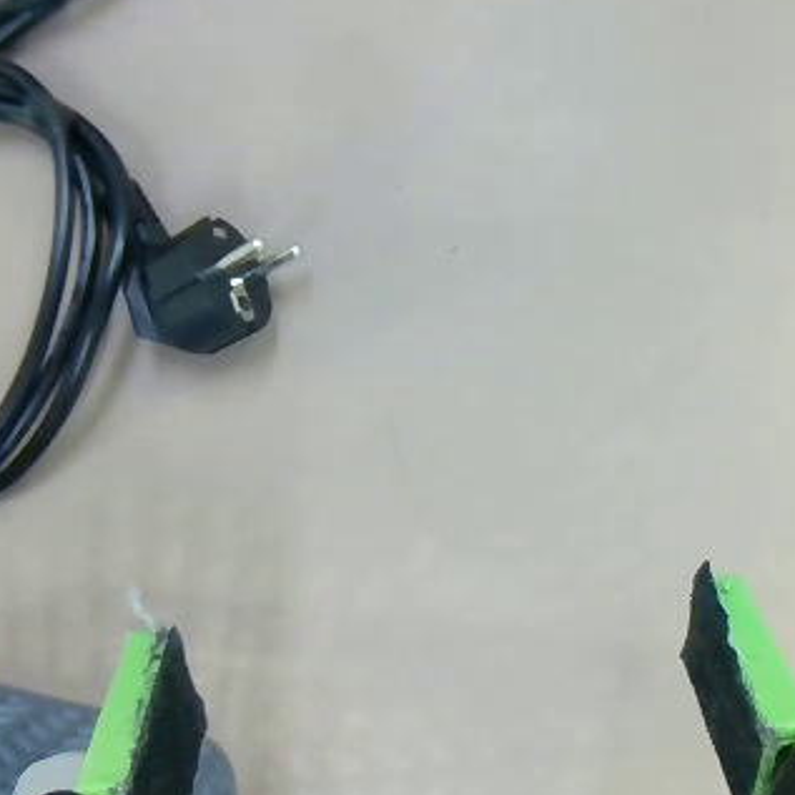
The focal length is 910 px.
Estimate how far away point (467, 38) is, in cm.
27.7
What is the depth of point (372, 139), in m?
0.279
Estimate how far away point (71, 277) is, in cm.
26.8
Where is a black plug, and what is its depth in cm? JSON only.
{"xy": [199, 284], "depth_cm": 25.3}
